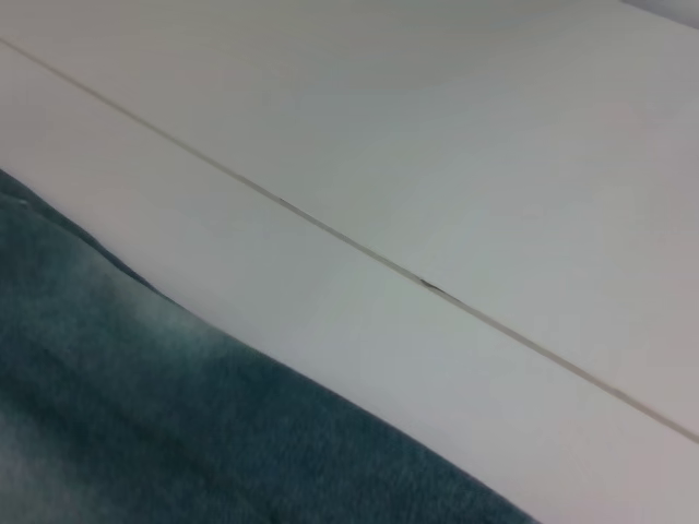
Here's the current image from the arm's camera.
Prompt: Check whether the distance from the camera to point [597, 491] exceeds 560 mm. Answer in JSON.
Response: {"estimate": false}

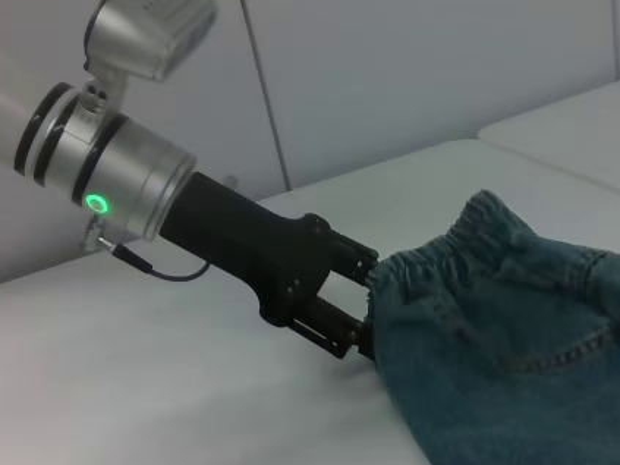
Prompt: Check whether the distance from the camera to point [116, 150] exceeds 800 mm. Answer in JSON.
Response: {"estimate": false}

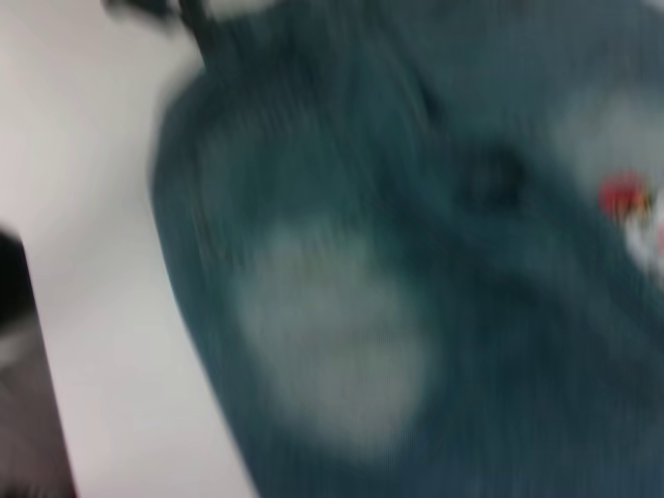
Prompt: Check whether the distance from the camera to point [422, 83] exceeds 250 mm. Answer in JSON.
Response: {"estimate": true}

